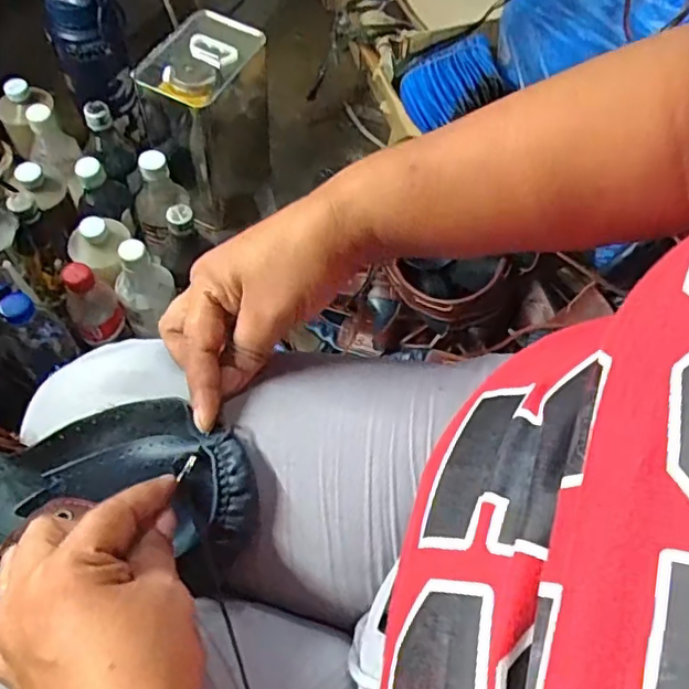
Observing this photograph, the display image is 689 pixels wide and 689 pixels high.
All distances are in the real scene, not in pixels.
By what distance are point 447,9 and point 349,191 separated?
78.6 centimetres

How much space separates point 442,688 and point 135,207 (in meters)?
0.724

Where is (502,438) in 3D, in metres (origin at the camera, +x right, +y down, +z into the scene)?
(0.057, 0.034, 0.229)

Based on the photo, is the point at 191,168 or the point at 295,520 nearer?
the point at 295,520

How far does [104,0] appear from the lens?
0.752 metres

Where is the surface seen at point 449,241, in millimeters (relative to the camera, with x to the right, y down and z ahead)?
(54, -53, 327)

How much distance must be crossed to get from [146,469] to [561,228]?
0.242m

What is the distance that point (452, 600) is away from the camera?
20.6 centimetres

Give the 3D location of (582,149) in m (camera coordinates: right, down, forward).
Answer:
(0.107, -0.088, 0.286)

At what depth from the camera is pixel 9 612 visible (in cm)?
24.2

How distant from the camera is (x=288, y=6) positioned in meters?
1.143

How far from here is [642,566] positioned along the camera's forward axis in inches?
5.61

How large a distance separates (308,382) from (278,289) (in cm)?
6.0

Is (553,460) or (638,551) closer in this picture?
(638,551)

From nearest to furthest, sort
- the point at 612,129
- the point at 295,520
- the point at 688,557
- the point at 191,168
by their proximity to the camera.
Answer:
1. the point at 688,557
2. the point at 612,129
3. the point at 295,520
4. the point at 191,168

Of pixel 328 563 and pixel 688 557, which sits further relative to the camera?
pixel 328 563

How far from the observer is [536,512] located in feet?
0.635

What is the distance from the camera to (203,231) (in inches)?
35.42

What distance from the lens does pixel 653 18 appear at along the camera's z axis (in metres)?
0.569

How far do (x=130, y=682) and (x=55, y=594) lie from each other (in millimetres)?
44

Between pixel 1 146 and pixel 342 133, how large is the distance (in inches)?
20.19

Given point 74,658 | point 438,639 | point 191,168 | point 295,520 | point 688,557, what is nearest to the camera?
point 688,557

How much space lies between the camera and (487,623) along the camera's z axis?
0.193m
